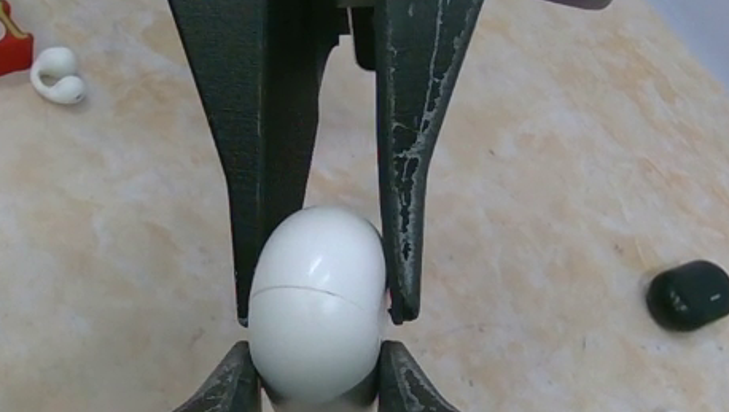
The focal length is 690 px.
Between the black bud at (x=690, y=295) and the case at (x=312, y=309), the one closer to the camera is the case.
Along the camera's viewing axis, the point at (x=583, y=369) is 36.9 cm out.
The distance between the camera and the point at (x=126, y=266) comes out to 29.1 cm.
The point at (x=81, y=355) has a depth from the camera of 26.2 cm.
